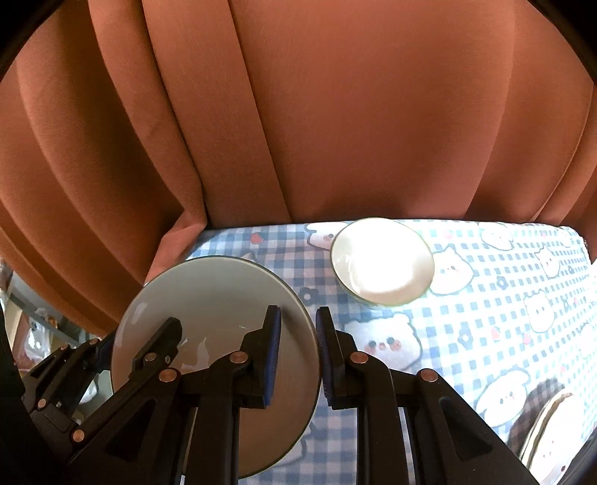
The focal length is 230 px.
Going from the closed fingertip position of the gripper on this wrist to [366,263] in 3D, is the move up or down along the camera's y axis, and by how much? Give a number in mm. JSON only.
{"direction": "up", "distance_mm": 27}

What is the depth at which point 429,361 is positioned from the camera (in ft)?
0.663

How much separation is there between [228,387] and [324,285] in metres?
0.224

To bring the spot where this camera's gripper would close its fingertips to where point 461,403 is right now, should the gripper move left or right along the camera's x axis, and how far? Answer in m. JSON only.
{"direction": "right", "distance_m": 0.052}

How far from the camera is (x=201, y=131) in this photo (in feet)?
0.667

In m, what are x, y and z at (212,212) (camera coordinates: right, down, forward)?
(-0.122, -0.062, 0.311)

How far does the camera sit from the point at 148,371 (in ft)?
0.233

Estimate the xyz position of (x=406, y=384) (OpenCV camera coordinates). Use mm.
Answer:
(39, 46, 66)

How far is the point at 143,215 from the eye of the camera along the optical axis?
0.319 m

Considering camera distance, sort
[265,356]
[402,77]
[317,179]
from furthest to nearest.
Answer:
[317,179] > [402,77] > [265,356]

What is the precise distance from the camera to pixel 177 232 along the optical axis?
28.8cm

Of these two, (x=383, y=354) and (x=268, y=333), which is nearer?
(x=268, y=333)

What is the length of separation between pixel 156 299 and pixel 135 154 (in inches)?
10.65

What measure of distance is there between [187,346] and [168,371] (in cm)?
7.6

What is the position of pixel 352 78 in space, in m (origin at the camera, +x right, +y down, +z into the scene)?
(0.055, -0.178, 0.175)

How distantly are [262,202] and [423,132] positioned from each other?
0.762 ft

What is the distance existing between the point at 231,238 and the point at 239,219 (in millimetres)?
33

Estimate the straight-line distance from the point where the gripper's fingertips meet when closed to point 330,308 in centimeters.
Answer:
13.6

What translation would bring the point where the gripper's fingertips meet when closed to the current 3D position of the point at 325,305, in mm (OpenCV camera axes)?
(32, 21, 132)

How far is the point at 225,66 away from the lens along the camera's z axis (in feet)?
0.491

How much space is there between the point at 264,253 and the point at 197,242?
117mm

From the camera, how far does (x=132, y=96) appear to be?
137 millimetres

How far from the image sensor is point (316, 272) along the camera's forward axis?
0.955 feet

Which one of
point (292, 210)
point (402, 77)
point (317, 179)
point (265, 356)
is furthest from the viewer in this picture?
point (292, 210)

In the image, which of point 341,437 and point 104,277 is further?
point 104,277

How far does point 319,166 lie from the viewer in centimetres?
27.3

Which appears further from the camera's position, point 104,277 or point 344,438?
point 104,277
